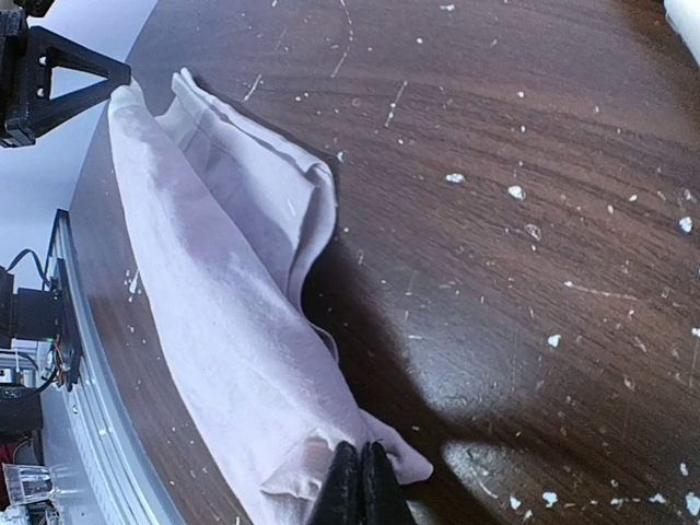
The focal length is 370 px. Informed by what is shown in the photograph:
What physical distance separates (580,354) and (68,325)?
1.432 ft

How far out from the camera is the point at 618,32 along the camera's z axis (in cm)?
7.6

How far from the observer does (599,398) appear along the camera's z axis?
7.2 cm

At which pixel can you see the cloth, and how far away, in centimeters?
(219,306), 12.1 centimeters

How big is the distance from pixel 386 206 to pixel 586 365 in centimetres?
7.4

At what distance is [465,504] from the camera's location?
85 mm

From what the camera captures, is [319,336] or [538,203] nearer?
[538,203]

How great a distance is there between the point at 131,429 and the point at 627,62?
36.6 cm

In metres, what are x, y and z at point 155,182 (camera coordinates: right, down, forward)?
(-0.088, -0.034, 0.145)

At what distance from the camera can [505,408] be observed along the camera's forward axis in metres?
0.085

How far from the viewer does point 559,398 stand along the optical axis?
0.254 ft

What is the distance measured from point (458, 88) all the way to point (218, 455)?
168 mm

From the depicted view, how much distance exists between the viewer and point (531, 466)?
78 mm

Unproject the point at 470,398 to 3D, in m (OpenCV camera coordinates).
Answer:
(0.031, 0.037, 0.091)

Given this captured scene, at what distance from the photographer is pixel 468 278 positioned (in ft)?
0.317

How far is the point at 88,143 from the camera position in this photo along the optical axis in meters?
0.424

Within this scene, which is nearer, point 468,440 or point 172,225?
point 468,440
